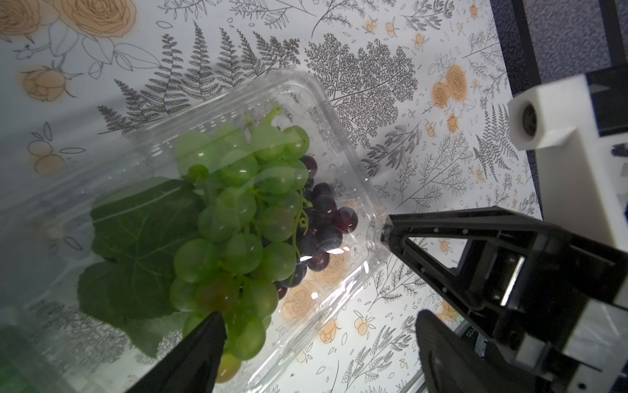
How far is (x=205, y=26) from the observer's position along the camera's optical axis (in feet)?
0.548

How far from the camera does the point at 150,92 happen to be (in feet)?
0.493

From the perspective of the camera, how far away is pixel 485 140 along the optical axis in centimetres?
31.9

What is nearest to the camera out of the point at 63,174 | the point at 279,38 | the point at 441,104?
the point at 63,174

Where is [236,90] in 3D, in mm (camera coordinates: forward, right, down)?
(175, -63, -78)

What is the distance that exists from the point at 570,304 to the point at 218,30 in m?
0.265

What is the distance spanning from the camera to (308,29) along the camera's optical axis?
0.204m

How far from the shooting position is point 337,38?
217 millimetres

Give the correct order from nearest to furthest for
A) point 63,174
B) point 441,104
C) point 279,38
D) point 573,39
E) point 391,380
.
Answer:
point 63,174 < point 279,38 < point 391,380 < point 441,104 < point 573,39

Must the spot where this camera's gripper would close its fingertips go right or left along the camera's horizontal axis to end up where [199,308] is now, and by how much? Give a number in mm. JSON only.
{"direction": "left", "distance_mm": 52}

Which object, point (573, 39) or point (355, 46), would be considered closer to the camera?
point (355, 46)

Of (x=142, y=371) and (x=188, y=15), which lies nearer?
(x=142, y=371)

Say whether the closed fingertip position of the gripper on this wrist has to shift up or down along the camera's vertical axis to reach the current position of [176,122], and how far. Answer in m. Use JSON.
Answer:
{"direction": "up", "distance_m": 0.099}

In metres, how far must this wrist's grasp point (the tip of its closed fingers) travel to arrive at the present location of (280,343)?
0.109

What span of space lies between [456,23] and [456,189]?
0.703 feet

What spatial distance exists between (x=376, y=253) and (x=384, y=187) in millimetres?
65

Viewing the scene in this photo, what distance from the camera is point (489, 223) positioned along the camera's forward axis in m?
0.126

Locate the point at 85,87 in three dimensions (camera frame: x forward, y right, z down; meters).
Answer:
(0.136, -0.143, -0.062)

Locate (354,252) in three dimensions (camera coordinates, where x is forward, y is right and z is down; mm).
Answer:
(214, 36, 52)

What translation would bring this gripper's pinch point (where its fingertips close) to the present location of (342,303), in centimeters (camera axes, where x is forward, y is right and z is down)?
(11.1, 2.4, 4.4)

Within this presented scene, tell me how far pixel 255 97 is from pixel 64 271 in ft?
0.527

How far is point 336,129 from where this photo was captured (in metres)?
0.212

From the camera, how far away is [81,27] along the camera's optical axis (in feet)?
0.448

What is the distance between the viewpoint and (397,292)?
235 mm

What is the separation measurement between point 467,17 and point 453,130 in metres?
0.163

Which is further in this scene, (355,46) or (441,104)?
(441,104)
